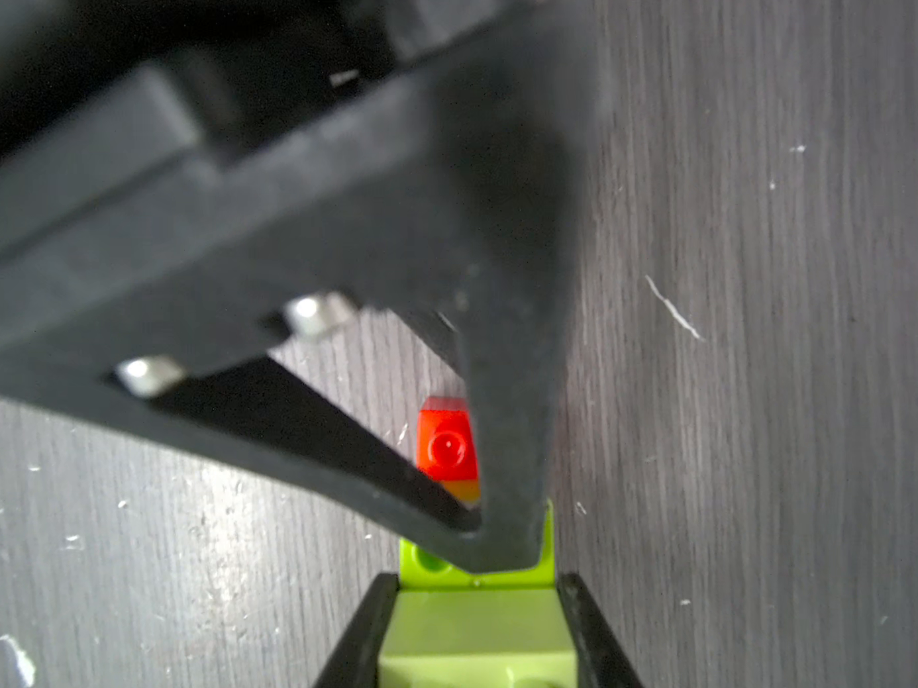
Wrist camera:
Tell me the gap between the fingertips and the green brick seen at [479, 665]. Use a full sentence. Measured at the fingertips, my distance to the green brick seen at [479, 665] is 24 millimetres.
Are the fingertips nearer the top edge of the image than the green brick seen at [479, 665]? Yes.
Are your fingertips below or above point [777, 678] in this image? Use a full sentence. The fingertips appear above point [777, 678] in the image.
